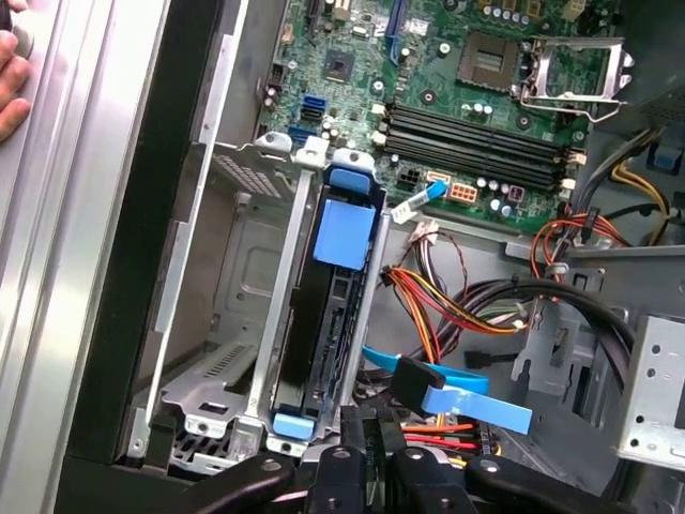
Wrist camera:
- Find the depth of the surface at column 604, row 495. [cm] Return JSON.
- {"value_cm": 20.2}
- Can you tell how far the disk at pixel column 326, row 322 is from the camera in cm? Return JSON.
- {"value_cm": 18.4}
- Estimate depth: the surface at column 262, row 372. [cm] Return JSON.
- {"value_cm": 18.3}
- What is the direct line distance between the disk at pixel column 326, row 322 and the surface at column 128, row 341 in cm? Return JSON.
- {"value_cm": 7.9}
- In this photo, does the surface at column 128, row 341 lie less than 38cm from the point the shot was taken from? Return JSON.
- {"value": true}
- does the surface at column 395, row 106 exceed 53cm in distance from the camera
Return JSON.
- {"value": false}
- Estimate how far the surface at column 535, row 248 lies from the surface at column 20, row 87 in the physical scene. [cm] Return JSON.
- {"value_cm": 41.4}
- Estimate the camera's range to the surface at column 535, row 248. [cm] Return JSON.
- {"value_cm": 31.0}
